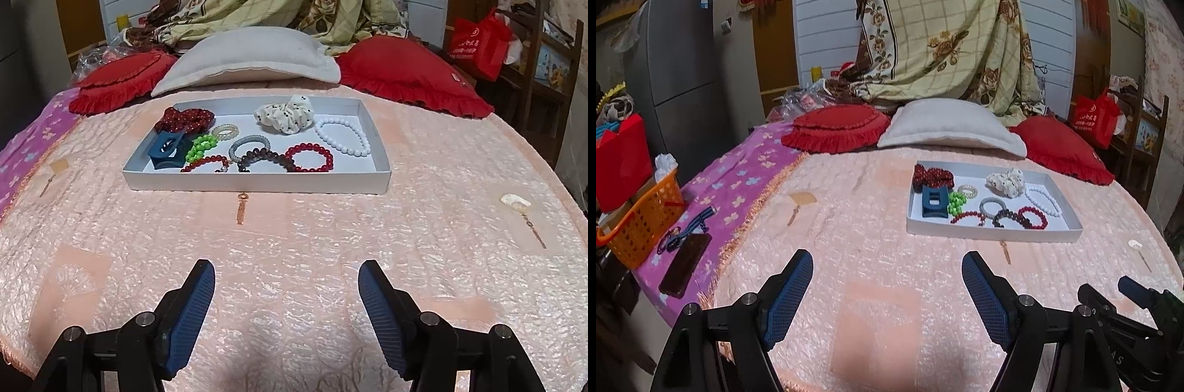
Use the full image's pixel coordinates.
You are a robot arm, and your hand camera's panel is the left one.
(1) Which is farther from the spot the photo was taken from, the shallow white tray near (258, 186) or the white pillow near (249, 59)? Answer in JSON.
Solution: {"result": "white pillow"}
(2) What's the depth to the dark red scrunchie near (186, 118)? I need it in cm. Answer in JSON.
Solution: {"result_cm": 41.3}
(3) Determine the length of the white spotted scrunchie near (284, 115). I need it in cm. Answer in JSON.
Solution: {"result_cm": 8.2}
